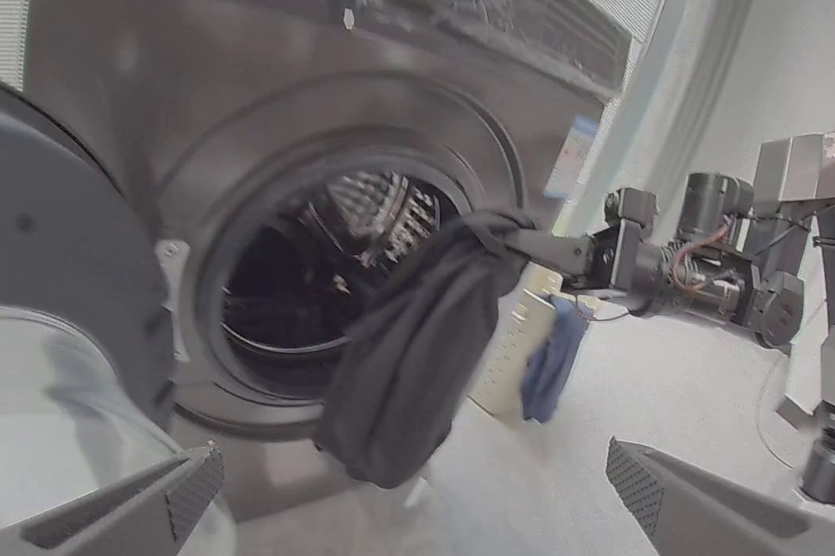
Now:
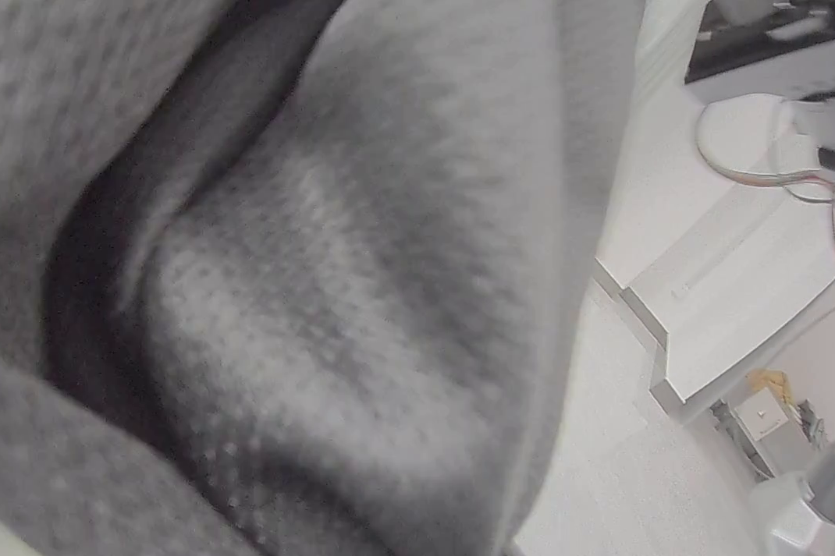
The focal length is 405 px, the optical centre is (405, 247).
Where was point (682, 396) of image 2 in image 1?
[807, 408]
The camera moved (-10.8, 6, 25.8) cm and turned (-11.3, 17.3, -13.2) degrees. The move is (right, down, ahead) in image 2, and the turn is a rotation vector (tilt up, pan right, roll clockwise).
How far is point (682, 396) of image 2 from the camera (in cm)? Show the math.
Match in image 1: (807, 408)
Lens distortion: too large to triangulate
Depth ≈ 141.6 cm
